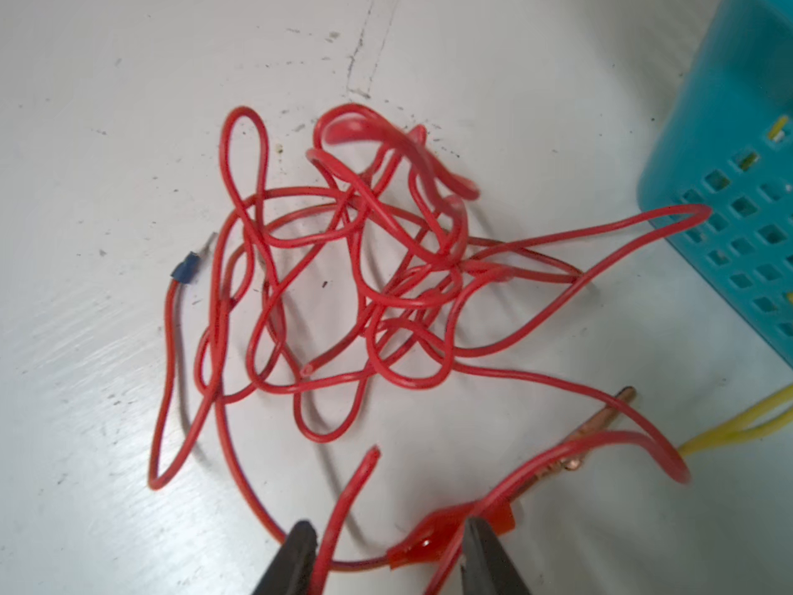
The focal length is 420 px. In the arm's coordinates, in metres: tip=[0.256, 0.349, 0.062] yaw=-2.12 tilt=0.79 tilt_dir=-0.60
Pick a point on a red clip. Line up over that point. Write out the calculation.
Red clip: at (429, 541)
Where the gripper would land: (376, 511)
Offset right in the image ≈ 0.017 m
Offset up in the image ≈ -0.008 m
Image right, in the arm's axes = (cos(yaw), sin(yaw)) = (cos(-2.12), sin(-2.12)) = (-0.522, -0.853)
Image up, in the arm's axes = (-sin(yaw), cos(yaw)) = (0.853, -0.522)
Move = offset right × image right + offset up × image up = 0.017 × (-0.522, -0.853) + (-0.008) × (0.853, -0.522) = (-0.016, -0.010) m
New position = tip + move = (0.256, 0.349) + (-0.016, -0.010) = (0.240, 0.339) m
Length of the move = √((-0.016)² + (-0.010)²) = 0.019 m
Already lined up (within 0.02 m)? 0.019 < 0.02, so yes
